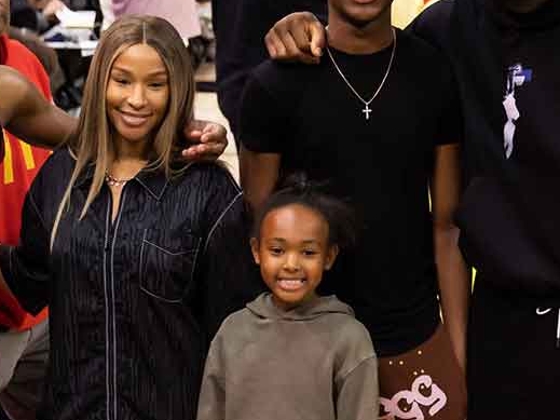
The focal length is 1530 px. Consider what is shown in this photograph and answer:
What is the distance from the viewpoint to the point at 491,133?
309 centimetres

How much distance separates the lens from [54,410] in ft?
10.4

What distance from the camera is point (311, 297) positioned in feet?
10.1

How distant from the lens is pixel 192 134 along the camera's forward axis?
10.3 ft

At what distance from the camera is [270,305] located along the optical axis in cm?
309

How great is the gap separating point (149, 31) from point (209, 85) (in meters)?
8.39

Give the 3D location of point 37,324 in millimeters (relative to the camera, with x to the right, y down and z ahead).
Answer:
(-638, 301, 3994)

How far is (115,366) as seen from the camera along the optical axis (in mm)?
3086

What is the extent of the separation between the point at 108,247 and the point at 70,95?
6.85 meters

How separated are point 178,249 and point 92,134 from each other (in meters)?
0.32

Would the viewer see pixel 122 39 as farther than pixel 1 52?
No

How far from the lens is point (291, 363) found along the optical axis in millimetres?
3046

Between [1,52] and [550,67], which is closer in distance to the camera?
[550,67]

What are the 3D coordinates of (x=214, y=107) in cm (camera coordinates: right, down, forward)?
(-48, -75, 1107)

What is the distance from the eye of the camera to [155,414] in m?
3.11

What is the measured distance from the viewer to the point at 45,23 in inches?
380

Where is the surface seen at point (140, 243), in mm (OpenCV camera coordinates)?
(-279, 67, 3047)

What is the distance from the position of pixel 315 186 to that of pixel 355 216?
103 millimetres

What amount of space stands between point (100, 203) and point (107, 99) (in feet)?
0.70

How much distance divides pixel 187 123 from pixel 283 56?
26 centimetres

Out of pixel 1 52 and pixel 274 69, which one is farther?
pixel 1 52
